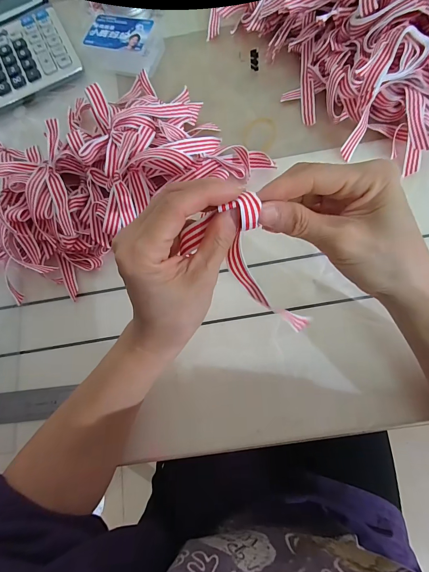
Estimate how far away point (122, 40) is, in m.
0.368
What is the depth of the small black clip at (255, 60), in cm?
37.1
